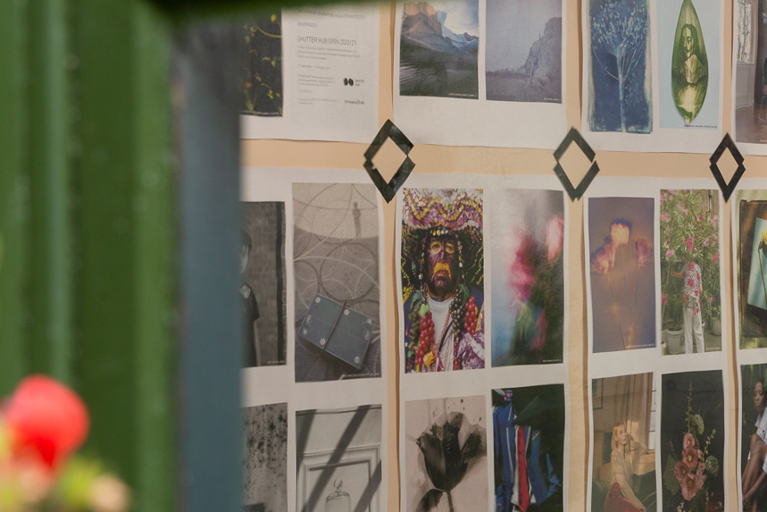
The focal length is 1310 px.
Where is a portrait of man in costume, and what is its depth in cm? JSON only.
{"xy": [443, 281], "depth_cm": 160.5}
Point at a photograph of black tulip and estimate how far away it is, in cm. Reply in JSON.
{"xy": [446, 485], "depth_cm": 160.5}
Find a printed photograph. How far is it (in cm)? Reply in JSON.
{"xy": [265, 509], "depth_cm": 147.9}
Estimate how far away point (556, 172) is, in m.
1.704
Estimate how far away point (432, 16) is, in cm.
158.7
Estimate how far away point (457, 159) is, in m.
1.613
